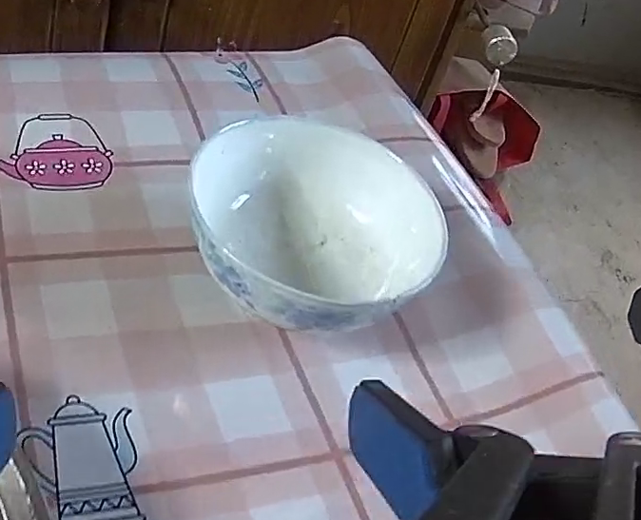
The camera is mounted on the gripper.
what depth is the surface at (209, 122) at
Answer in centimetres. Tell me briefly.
About 43.9 centimetres from the camera.
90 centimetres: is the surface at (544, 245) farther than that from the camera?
yes
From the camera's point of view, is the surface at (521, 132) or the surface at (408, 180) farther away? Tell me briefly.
The surface at (521, 132) lies farther out.
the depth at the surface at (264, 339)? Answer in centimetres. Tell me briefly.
Close to 33.8 centimetres.
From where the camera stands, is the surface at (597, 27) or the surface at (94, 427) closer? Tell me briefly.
It's the surface at (94, 427).
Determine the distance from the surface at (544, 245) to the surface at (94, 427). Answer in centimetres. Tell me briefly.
Close to 107.9 centimetres.
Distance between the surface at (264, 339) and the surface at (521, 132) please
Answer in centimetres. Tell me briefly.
They're about 88.3 centimetres apart.
